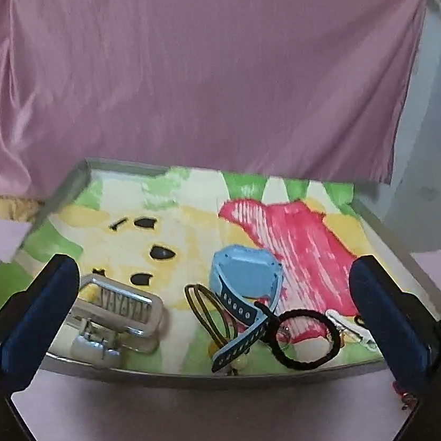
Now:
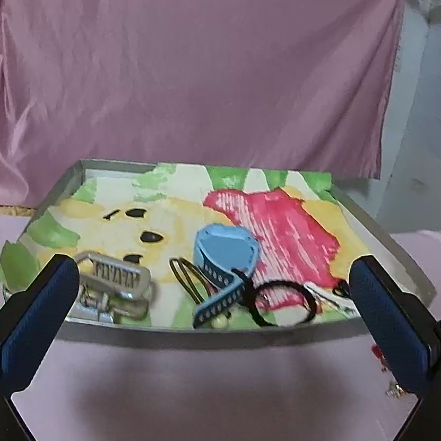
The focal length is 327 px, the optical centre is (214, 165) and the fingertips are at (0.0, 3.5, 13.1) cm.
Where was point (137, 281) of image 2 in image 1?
[148, 312]
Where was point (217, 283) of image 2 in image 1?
[238, 315]
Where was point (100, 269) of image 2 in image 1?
[105, 296]
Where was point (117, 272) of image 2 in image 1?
[125, 300]
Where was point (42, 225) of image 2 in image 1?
[40, 237]
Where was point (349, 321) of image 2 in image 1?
[377, 361]
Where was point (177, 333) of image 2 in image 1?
[191, 377]
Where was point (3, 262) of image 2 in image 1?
out of view
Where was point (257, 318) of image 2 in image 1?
[278, 353]
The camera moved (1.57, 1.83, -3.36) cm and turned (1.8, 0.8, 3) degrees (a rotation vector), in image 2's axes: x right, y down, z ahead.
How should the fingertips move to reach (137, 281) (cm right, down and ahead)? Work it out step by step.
Same point in image 1: (148, 312)
Lens distortion: too large to triangulate
Estimated depth: about 21.6 cm
Right of the camera: about -5.4 cm
Down from the camera: about 8.2 cm
Offset = (right, down, depth) - fingertips = (-5.4, 8.2, 21.6) - (0.0, 3.5, 13.1) = (-5.4, 4.7, 8.5) cm
Would the fingertips close on that exact spot? no
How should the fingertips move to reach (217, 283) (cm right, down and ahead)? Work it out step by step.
Same point in image 1: (238, 315)
Lens distortion: too large to triangulate
Estimated depth: about 23.6 cm
Right of the camera: about 0.3 cm
Down from the camera: about 8.9 cm
Offset = (right, down, depth) - fingertips = (0.3, 8.9, 23.6) - (0.0, 3.5, 13.1) = (0.3, 5.4, 10.5) cm
Would the fingertips close on that exact spot? no
